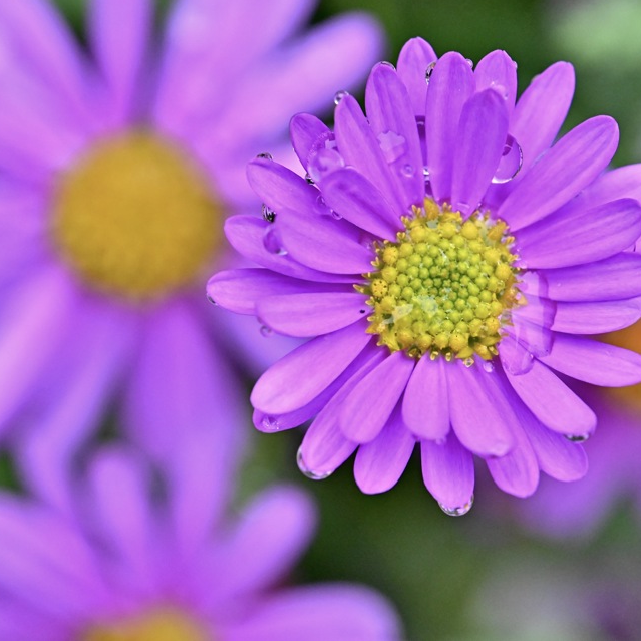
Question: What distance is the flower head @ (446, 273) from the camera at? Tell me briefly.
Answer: The flower head @ (446, 273) appears at a camera distance of 105 mm.

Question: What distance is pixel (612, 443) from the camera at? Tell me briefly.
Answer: Pixel (612, 443) appears at a camera distance of 169 mm.

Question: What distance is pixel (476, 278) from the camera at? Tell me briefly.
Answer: Pixel (476, 278) appears at a camera distance of 105 mm.

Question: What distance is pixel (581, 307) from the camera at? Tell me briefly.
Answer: Pixel (581, 307) appears at a camera distance of 100 mm.

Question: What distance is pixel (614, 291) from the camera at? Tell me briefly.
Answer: Pixel (614, 291) appears at a camera distance of 98 mm.

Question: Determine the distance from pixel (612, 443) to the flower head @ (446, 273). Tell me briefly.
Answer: The estimated distance from the flower head @ (446, 273) to pixel (612, 443) is 69 mm.

